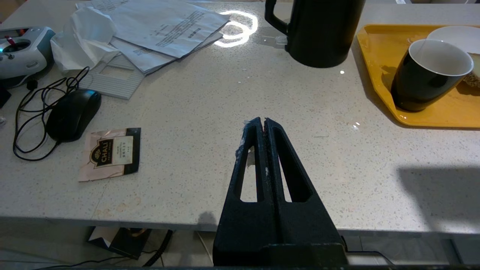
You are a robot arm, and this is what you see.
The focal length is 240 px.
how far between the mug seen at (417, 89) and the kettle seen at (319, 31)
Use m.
0.201

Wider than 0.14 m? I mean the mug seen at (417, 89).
no

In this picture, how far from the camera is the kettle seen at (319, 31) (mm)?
465

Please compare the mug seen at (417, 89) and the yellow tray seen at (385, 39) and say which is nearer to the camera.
mug

